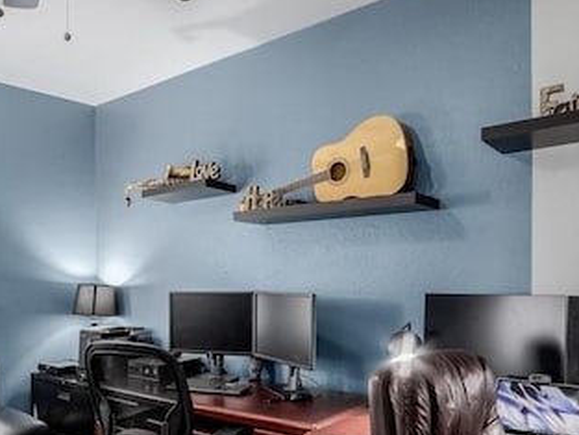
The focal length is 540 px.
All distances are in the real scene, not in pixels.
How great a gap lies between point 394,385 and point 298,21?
2.33 meters

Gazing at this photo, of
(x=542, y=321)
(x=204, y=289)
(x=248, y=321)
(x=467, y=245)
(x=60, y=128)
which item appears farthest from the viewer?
(x=60, y=128)

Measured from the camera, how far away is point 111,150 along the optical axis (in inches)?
170

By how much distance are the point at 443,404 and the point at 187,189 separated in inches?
92.3

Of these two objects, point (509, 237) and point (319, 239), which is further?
point (319, 239)

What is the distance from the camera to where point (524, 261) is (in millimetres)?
2346

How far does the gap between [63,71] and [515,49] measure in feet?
9.31

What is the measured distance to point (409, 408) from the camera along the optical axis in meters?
1.29

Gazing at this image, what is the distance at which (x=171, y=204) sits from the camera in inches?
151

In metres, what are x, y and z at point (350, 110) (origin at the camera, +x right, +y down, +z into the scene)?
(0.31, -0.56, 2.95)

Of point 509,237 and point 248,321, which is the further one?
point 248,321

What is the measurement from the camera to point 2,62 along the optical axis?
3545mm

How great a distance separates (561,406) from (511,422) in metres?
0.17

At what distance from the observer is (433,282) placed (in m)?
2.59

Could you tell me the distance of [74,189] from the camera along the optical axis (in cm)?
427

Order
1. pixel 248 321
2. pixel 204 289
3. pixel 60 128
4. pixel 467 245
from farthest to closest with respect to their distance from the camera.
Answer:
pixel 60 128 → pixel 204 289 → pixel 248 321 → pixel 467 245

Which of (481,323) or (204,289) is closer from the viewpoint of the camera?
(481,323)

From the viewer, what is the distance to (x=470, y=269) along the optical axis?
249 cm

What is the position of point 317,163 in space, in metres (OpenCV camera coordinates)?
(0.14, -0.27, 2.89)

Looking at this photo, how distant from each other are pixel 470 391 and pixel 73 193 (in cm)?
362

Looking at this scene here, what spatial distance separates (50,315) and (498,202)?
327 cm

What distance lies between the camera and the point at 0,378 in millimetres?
3662

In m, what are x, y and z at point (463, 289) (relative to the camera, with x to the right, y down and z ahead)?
(0.79, 0.34, 2.50)
